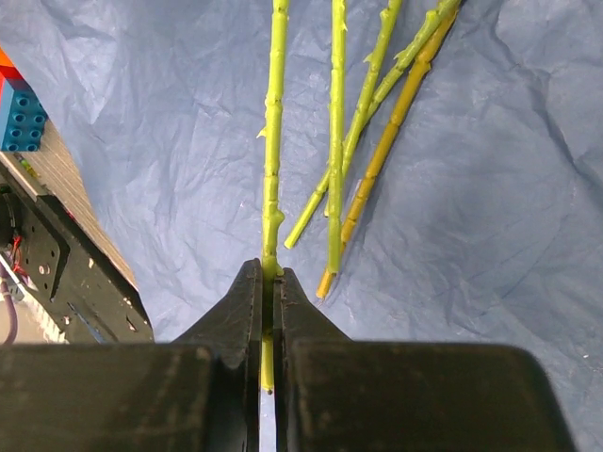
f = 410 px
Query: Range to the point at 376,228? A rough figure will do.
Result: 0.20 meters.
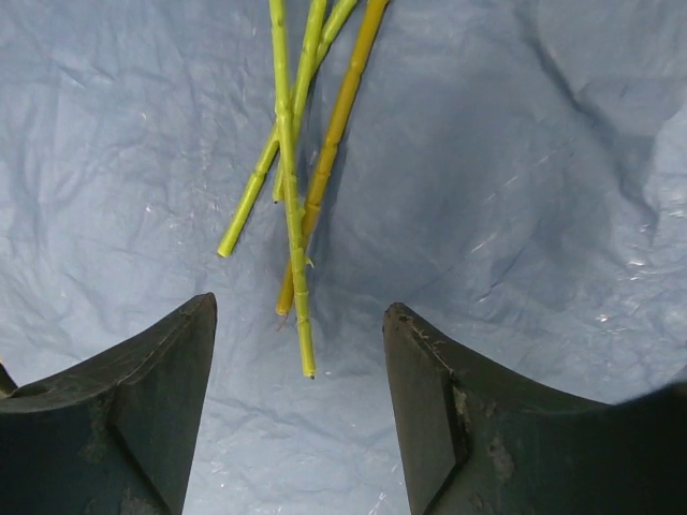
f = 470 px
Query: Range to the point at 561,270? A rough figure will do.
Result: 0.16 meters.
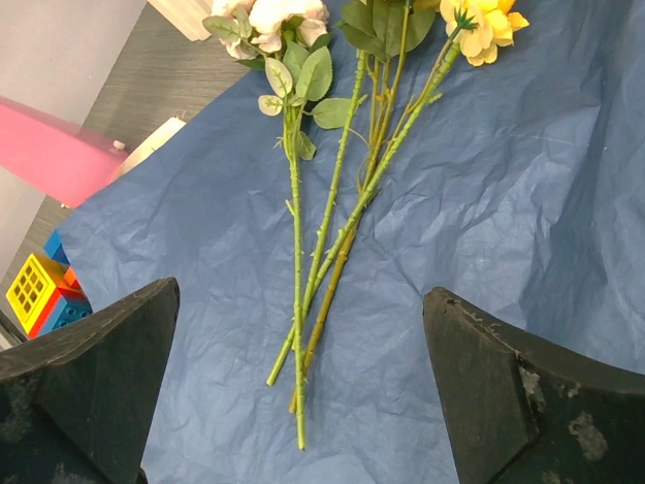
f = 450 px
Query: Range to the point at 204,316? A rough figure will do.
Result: 0.39 meters.
